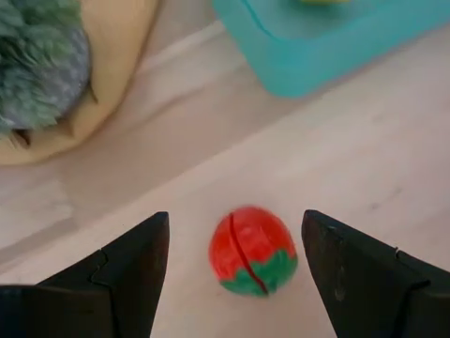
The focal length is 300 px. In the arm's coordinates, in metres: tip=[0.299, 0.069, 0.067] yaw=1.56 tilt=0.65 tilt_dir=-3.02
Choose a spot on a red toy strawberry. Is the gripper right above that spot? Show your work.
Red toy strawberry: pixel (251, 247)
Spot straight below the gripper: (231, 236)
Error right in the image ≈ 0.009 m
Error up in the image ≈ -0.006 m
Image right, in the arm's axes = (cos(yaw), sin(yaw)) = (cos(1.56), sin(1.56)) = (0.011, 1.000)
Image up, in the arm's axes = (-sin(yaw), cos(yaw)) = (-1.000, 0.011)
Move = error right · image right + error up · image up = 0.009 · (0.011, 1.000) + (-0.006) · (-1.000, 0.011) = (0.006, 0.009) m
Goal = tip + move = (0.299, 0.069) + (0.006, 0.009) = (0.305, 0.078) m
Length of the move = √(0.006² + 0.009²) = 0.011 m
Lined up (within 0.02 m)? 0.011 < 0.02, so yes
